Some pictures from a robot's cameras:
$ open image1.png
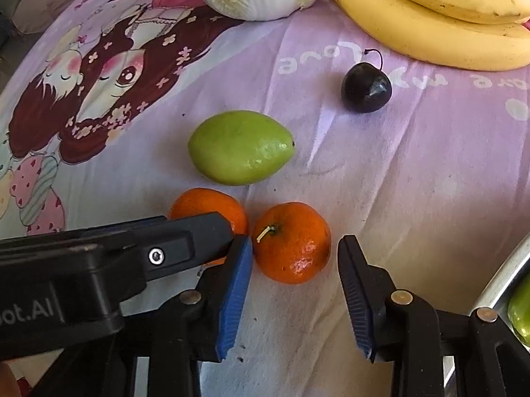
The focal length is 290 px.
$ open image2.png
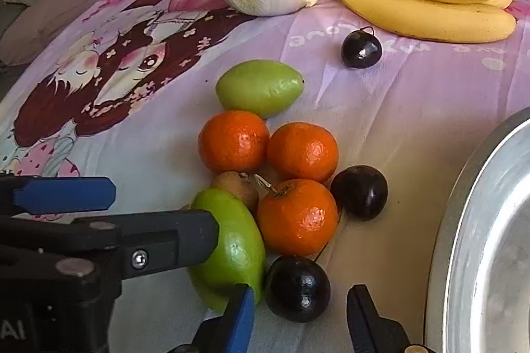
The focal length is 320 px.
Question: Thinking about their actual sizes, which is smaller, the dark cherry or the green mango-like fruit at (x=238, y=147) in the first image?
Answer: The dark cherry

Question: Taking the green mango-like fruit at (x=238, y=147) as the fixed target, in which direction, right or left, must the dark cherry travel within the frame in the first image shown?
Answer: Left

